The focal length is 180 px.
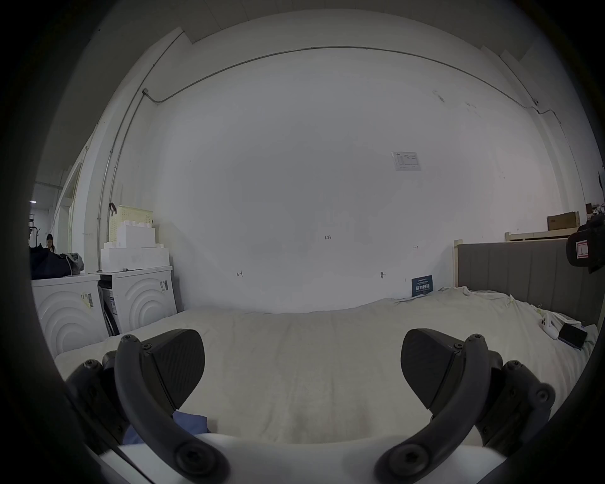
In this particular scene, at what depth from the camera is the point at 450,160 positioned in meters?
1.057

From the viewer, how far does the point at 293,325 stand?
2.847 ft

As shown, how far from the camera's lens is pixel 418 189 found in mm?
1096

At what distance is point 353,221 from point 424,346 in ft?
3.730

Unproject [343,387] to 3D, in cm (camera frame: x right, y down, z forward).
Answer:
(11.0, 39.4, 37.5)

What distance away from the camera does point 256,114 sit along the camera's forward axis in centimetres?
126.8

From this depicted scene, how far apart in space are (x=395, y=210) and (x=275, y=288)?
0.985 m

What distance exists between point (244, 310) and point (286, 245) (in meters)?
0.544

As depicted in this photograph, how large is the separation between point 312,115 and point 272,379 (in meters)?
1.644

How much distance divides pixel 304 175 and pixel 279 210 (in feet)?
0.995

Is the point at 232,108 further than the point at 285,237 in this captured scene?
Yes

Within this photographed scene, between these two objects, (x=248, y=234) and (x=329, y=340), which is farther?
(x=248, y=234)

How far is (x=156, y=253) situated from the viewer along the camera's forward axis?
1089 millimetres

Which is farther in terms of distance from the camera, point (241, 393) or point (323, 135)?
point (323, 135)

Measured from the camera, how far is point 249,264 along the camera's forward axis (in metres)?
1.221

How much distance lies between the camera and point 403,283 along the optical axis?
1087 millimetres

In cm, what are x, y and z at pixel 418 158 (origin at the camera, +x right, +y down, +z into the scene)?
(89.4, -64.8, 109.8)

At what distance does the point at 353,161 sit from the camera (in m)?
1.159

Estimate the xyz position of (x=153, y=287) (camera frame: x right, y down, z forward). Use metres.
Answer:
(-1.074, 0.326, 0.964)

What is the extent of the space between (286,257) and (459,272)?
1228 millimetres

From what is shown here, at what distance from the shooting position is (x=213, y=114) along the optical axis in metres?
1.332

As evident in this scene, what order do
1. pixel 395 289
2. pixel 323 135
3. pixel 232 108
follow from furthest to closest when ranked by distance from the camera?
pixel 232 108 → pixel 323 135 → pixel 395 289

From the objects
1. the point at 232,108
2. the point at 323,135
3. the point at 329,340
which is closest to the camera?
the point at 329,340
